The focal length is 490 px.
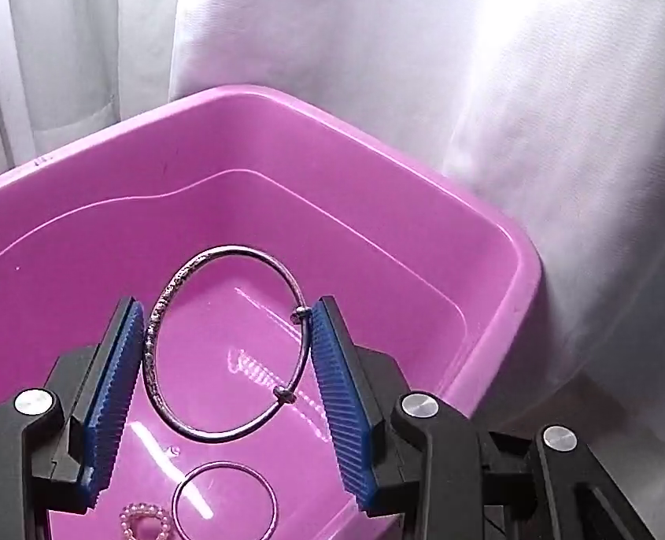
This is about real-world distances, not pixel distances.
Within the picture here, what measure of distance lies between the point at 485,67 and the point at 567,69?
6.4cm

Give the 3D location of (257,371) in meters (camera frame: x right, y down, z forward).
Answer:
(-0.057, 0.082, 0.380)

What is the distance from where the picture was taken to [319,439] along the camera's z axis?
0.35 meters

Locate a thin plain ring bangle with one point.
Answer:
(225, 510)

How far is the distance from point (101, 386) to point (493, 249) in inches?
9.02

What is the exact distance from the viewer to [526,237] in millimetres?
255

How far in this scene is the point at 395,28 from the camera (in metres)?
0.30

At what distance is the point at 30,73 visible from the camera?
14.78 inches

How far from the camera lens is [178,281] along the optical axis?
13.2cm

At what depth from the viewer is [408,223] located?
0.986 ft

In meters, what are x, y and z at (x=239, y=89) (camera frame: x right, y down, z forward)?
(-0.063, -0.126, 0.318)

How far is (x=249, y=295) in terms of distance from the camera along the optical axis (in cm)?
42.4

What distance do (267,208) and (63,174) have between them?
0.528ft

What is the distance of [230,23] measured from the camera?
27.6 cm

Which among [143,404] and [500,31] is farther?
[143,404]

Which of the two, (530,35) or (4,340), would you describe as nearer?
(530,35)

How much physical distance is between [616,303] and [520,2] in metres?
0.16

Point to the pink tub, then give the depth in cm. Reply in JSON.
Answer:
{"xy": [497, 261], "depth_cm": 26.1}

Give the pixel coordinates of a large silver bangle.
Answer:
(230,343)

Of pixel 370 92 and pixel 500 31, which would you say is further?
pixel 370 92
